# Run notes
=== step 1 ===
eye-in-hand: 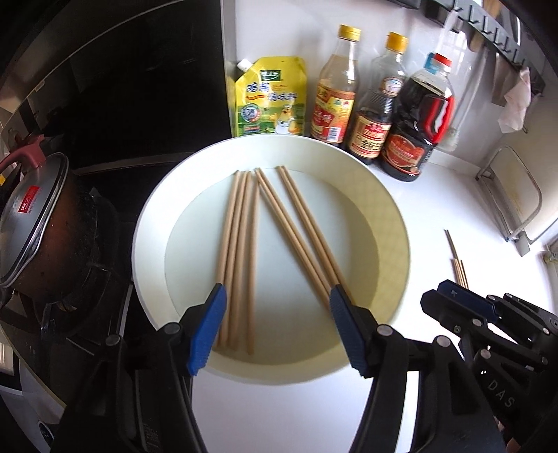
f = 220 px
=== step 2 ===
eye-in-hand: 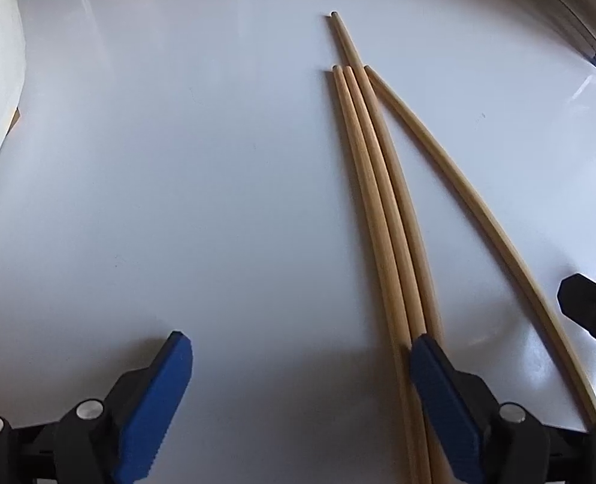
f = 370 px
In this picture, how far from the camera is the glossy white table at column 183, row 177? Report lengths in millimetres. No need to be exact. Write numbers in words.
one hundred forty-nine millimetres
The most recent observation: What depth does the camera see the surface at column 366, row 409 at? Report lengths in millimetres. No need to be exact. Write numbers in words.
one hundred eighteen millimetres
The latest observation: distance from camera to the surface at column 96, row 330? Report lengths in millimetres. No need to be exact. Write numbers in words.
one hundred twenty millimetres
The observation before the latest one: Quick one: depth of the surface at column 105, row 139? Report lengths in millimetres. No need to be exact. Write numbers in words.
three hundred seven millimetres
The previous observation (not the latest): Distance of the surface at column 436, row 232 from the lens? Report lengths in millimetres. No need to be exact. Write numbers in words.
three hundred millimetres
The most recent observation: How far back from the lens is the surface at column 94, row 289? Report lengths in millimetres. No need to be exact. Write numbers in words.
one hundred twenty-six millimetres
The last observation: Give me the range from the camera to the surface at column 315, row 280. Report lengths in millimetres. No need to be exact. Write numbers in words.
one hundred thirty-six millimetres
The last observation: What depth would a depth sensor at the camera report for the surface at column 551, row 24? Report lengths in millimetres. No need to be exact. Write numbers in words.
two hundred fifty-five millimetres
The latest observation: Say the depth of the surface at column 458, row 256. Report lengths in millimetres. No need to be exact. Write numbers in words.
one hundred forty-five millimetres
